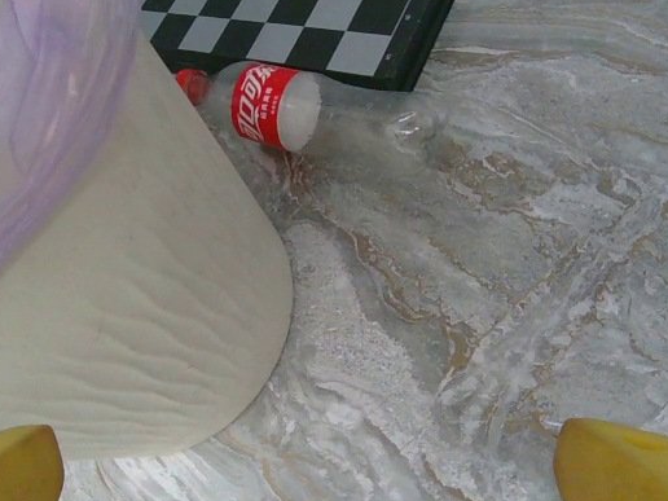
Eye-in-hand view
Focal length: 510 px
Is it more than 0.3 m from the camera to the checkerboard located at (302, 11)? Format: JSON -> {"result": true}
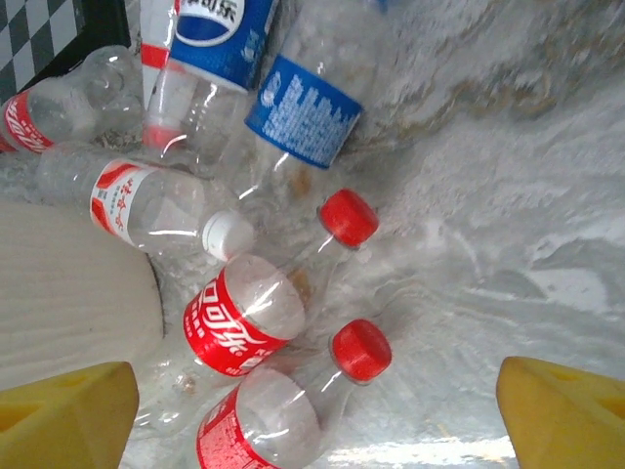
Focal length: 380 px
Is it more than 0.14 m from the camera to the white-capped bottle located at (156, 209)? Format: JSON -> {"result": true}
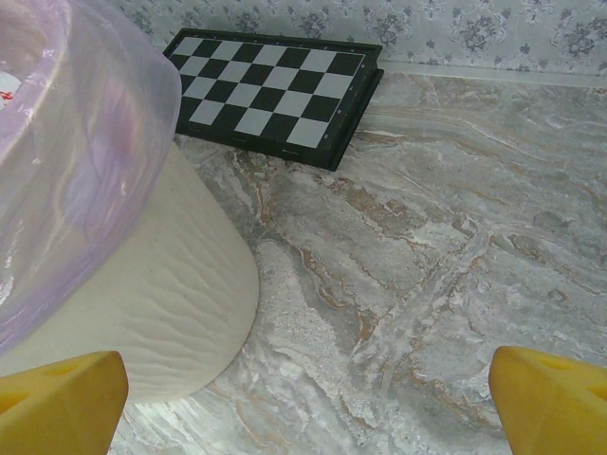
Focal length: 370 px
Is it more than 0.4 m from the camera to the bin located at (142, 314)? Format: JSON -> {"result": false}
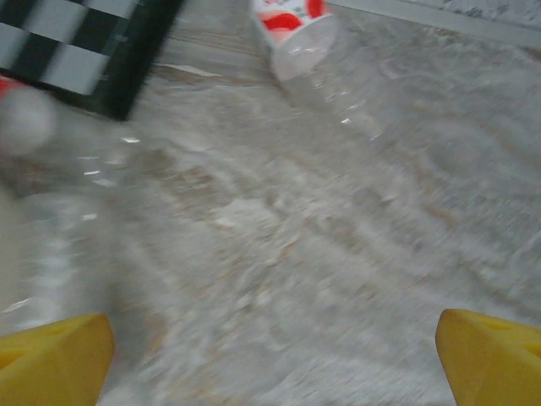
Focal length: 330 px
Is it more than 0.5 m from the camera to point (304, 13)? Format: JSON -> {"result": false}
